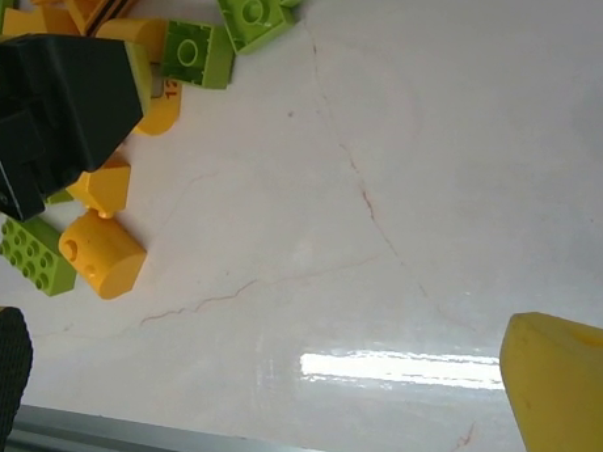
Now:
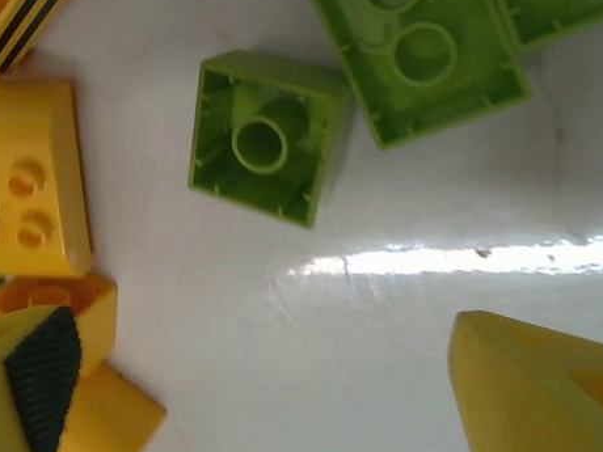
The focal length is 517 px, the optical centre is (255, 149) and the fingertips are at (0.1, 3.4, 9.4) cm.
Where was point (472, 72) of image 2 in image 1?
[269, 16]
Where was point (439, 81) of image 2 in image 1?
[257, 21]
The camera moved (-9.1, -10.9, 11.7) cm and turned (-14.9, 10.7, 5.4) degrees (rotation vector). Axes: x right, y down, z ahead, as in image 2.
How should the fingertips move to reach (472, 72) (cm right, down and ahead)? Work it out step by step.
Match in image 1: (269, 16)
Lens distortion: small
Corrected for the turn = (269, 16) rotated by (14.9, -10.7, -5.4) degrees = (146, -141)
Disparity in x = 146 - 472 = -326 px
Pixels from centre = 146 - 255 = -109 px
Depth = (focal length · move right - pixels from centre · move ahead) / disparity = (517 · (-9.1) - (-109) · 11.7) / (-326) = (-4704.7 - (-1275.3)) / (-326) = -3429.4 / (-326) = 10.5 cm
Right of the camera = (x - centre x) · depth / focal length = (472 - 255) · 10.5 / 517 = 4.4 cm
Down from the camera = (y - centre y) · depth / focal length = (72 - 149) · 10.5 / 517 = -1.6 cm
From the fingertips = (right, down, depth) - fingertips = (4.4, -1.6, 10.5) - (0.1, 3.4, 9.4) = (4.3, -5.0, 1.1) cm
Between the fingers? no
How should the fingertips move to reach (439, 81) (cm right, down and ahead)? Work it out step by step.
Match in image 1: (257, 21)
Lens distortion: small
Corrected for the turn = (257, 21) rotated by (14.9, -10.7, -5.4) degrees = (133, -135)
Disparity in x = 133 - 439 = -306 px
Pixels from centre = 133 - 255 = -122 px
Depth = (focal length · move right - pixels from centre · move ahead) / disparity = (517 · (-9.1) - (-122) · 11.7) / (-306) = (-4704.7 - (-1427.4)) / (-306) = -3277.3 / (-306) = 10.7 cm
Right of the camera = (x - centre x) · depth / focal length = (439 - 255) · 10.7 / 517 = 3.8 cm
Down from the camera = (y - centre y) · depth / focal length = (81 - 149) · 10.7 / 517 = -1.4 cm
From the fingertips = (right, down, depth) - fingertips = (3.8, -1.4, 10.7) - (0.1, 3.4, 9.4) = (3.7, -4.8, 1.3) cm
Between the fingers? no
